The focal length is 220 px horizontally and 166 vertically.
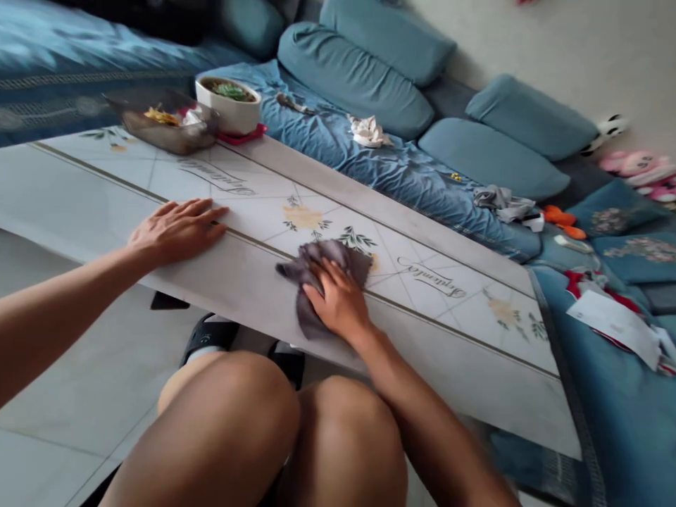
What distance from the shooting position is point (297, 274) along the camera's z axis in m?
0.369

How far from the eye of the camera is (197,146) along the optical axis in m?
0.473

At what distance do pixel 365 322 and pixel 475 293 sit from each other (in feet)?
1.338

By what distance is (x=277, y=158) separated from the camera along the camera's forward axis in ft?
2.018

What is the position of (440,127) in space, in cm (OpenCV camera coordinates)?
(55.9, -92.0, 122.0)

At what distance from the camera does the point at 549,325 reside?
876mm

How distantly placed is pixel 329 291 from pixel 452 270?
0.404 metres

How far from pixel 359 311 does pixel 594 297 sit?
1.143m

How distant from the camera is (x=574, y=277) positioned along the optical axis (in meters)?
1.006

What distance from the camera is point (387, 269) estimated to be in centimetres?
50.5

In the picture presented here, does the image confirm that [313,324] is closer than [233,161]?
Yes

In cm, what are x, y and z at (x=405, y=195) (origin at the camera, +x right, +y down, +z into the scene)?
(29.2, -33.6, 96.5)

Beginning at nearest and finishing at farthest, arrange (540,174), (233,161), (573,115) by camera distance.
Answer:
(233,161) < (573,115) < (540,174)

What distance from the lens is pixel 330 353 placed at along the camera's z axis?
0.330m

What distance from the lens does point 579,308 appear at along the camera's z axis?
89.7 cm

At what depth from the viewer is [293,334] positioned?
0.326 meters

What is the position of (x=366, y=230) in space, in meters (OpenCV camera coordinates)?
(0.070, -0.076, 0.552)

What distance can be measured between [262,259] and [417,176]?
92.7cm

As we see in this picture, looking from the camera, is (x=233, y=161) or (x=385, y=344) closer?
(x=385, y=344)

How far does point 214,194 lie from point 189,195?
0.044 m

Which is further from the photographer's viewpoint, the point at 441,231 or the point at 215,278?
the point at 441,231

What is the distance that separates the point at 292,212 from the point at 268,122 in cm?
69.7

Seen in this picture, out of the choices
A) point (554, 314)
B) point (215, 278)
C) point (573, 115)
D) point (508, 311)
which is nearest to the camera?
point (215, 278)
